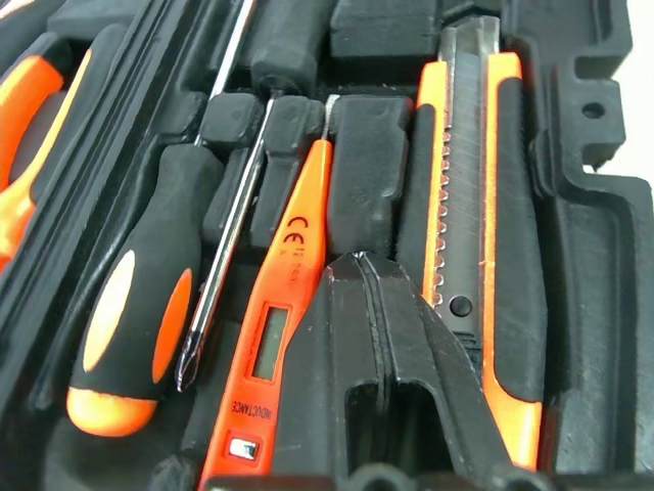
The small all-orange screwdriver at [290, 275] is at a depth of 10.3 cm.
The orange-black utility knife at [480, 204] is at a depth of 10.3 cm.
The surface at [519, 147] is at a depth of 10.7 cm.
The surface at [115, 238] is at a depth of 11.9 cm.
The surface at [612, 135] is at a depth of 9.3 cm.
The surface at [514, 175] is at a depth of 10.4 cm.
